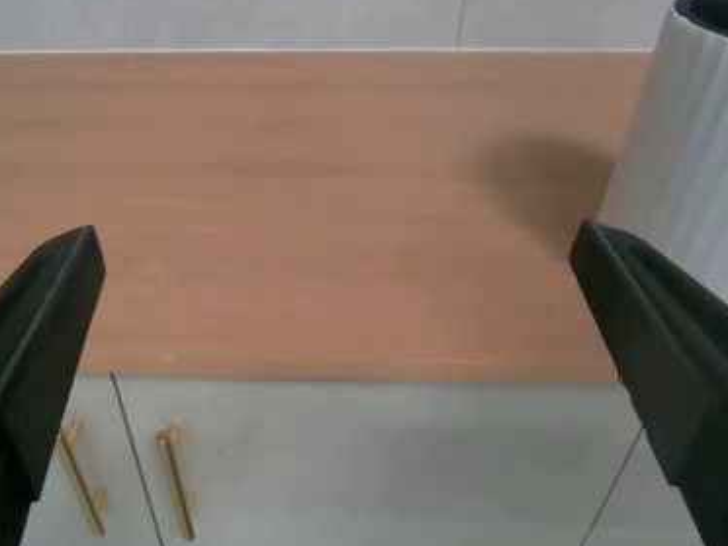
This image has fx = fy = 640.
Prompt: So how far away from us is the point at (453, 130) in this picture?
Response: 69.3cm

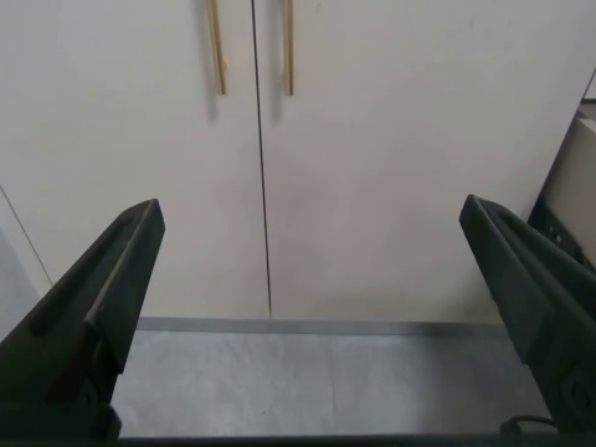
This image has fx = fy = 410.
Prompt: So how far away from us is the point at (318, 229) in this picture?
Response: 63.2cm

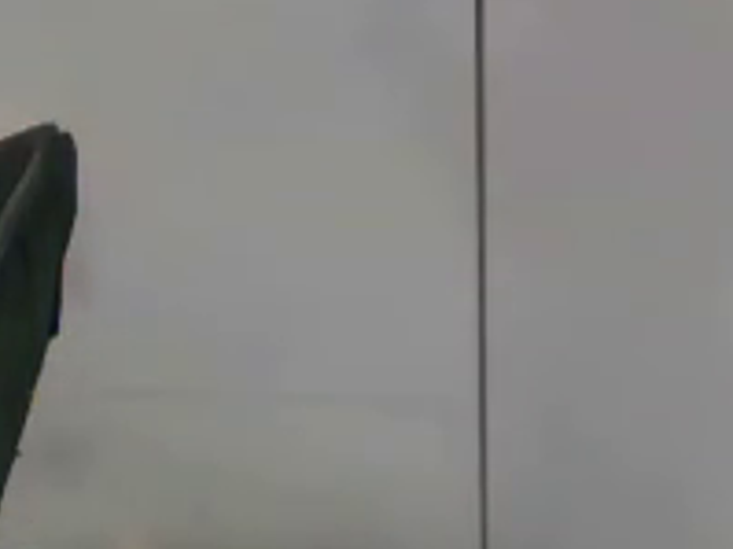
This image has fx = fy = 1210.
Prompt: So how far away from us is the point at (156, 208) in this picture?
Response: 39.2cm

